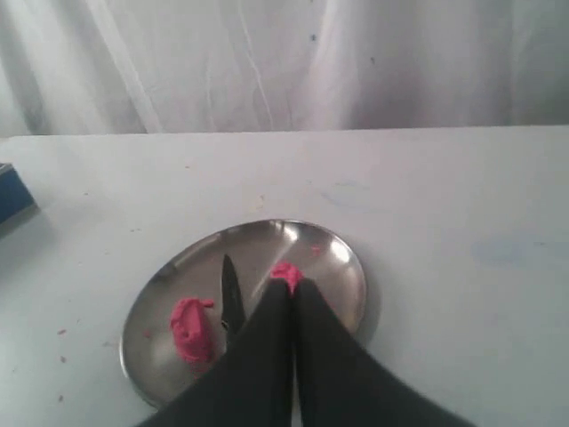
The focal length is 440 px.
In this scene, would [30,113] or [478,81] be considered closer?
[478,81]

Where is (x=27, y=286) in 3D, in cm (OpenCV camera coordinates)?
(-33.4, 12.2, 57.7)

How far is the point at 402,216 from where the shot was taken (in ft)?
1.71

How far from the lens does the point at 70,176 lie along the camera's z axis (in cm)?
84.6

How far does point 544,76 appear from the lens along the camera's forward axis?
62.3 cm

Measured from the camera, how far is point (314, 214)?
56.6 centimetres

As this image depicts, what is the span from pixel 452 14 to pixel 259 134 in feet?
1.21

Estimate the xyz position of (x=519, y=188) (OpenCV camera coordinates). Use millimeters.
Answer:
(275, -6, 515)

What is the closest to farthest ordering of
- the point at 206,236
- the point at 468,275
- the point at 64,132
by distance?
1. the point at 468,275
2. the point at 206,236
3. the point at 64,132

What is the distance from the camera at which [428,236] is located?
483 mm

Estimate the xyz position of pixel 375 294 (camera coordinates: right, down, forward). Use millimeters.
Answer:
(91, 99, 432)

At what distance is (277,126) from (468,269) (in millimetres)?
520

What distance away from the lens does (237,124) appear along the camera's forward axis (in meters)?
0.91

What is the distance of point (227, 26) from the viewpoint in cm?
77.9

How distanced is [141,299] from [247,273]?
0.42 metres

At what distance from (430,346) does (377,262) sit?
0.11 m

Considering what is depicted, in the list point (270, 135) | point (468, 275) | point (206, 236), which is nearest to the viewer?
point (468, 275)

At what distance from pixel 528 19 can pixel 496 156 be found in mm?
189

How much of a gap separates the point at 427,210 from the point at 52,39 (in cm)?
88.9

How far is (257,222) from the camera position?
54.8 centimetres

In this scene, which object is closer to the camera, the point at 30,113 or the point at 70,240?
the point at 70,240

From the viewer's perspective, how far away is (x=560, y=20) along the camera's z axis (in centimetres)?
57.4

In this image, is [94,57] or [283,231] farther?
[94,57]
